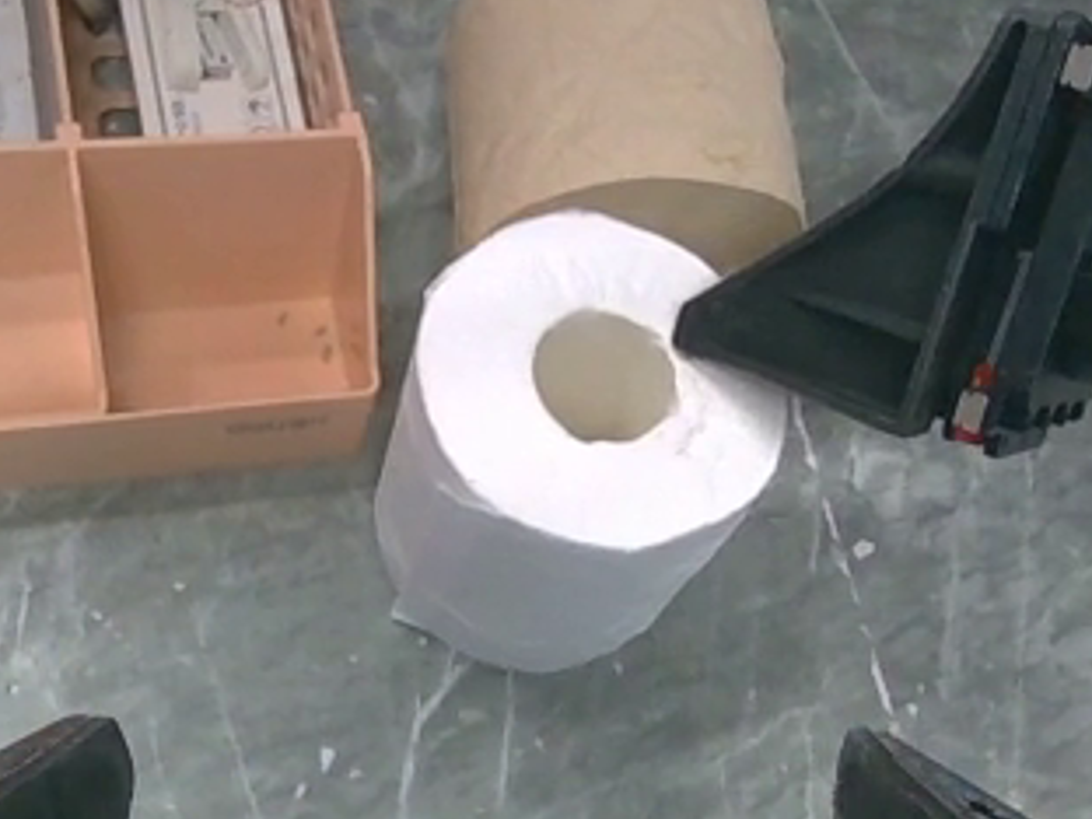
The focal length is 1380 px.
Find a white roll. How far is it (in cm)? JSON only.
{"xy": [572, 467], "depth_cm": 36.4}
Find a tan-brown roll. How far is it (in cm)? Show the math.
Pixel: (617, 64)
Edges: (449, 96), (782, 96)
Size in pixels = 782 - 449 = 333 px
Real size ≈ 10.8 cm
Depth = focal length * real size / size in pixels = 1380 * 10.8 / 333 = 44.8 cm
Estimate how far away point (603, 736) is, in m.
0.446
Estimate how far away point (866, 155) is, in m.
0.562
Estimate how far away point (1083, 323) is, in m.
0.320
